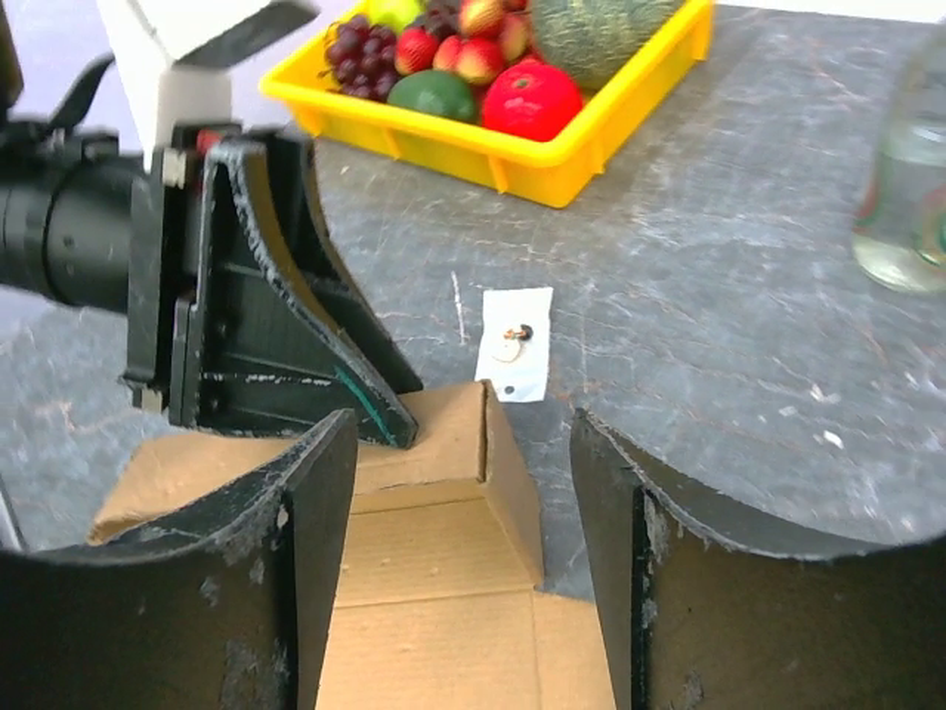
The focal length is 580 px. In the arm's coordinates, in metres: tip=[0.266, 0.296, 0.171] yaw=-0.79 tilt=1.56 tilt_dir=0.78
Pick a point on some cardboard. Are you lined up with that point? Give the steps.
Cardboard: at (441, 621)
Where the gripper would land if lowered vertically: (562, 600)
Offset right in the image ≈ -0.060 m
Offset up in the image ≈ -0.004 m
Image right, in the arm's axes = (cos(yaw), sin(yaw)) = (cos(-0.79), sin(-0.79)) = (0.704, -0.710)
Image up, in the arm's axes = (-sin(yaw), cos(yaw)) = (0.710, 0.704)
Move = offset right × image right + offset up × image up = -0.060 × (0.704, -0.710) + (-0.004) × (0.710, 0.704) = (-0.045, 0.040) m
Target = tip + move = (0.266, 0.296) + (-0.045, 0.040) = (0.221, 0.336) m
Distance to move = √((-0.045)² + 0.040²) = 0.060 m
Lined up (within 0.02 m)? 0.060 ≥ 0.02, so no
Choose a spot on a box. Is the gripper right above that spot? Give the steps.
Box: at (547, 173)
Where the gripper would land if lowered vertically: (562, 600)
Offset right in the image ≈ 0.028 m, ignoring height (the point only appears left of the landing spot because of the viewpoint)
Offset up in the image ≈ 0.264 m
Image right, in the arm's axes = (cos(yaw), sin(yaw)) = (cos(-0.79), sin(-0.79)) = (0.704, -0.710)
Image up, in the arm's axes = (-sin(yaw), cos(yaw)) = (0.710, 0.704)
Move = offset right × image right + offset up × image up = 0.028 × (0.704, -0.710) + 0.264 × (0.710, 0.704) = (0.207, 0.166) m
Target = tip + move = (0.266, 0.296) + (0.207, 0.166) = (0.473, 0.462) m
Distance to move = √(0.207² + 0.166²) = 0.265 m
Lined up (within 0.02 m)? 0.265 ≥ 0.02, so no
